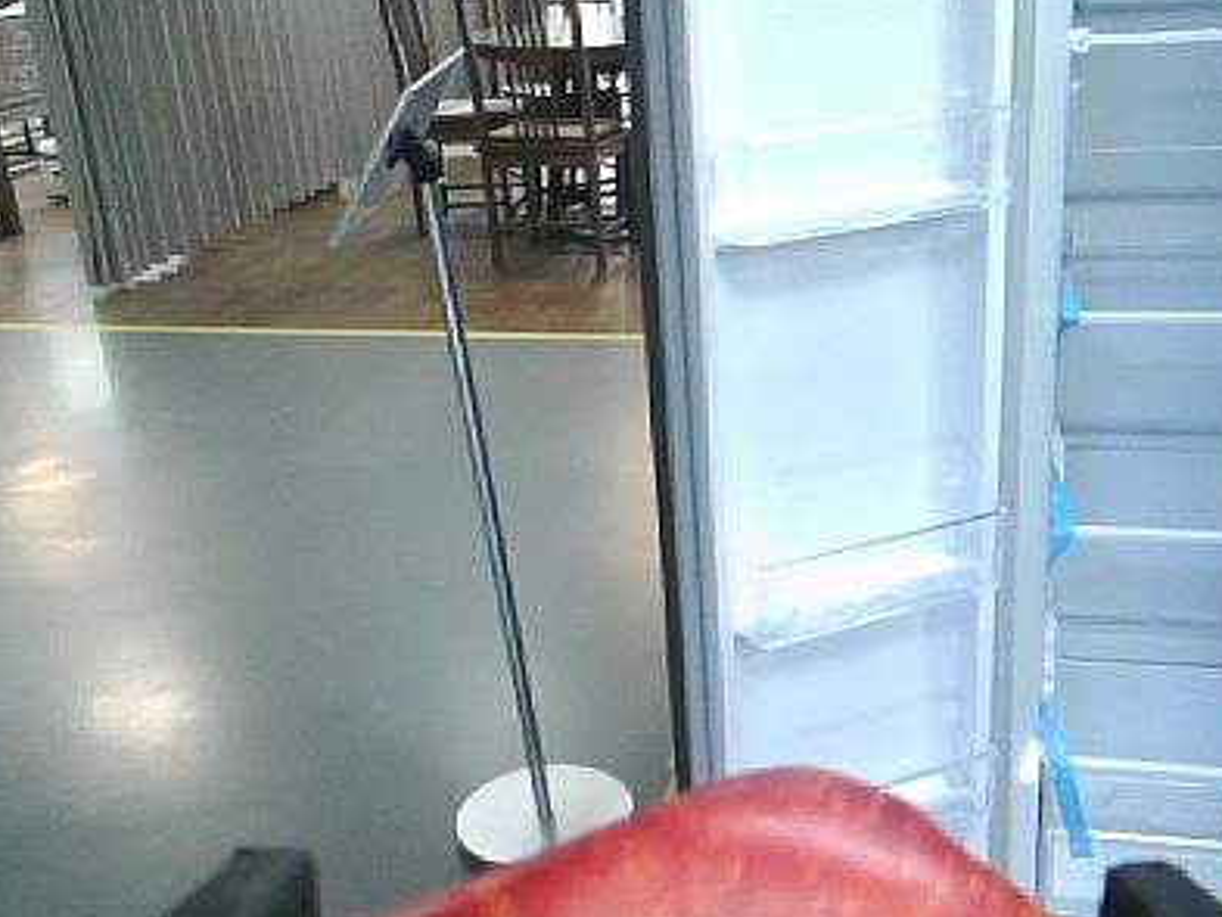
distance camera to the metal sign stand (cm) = 236.9
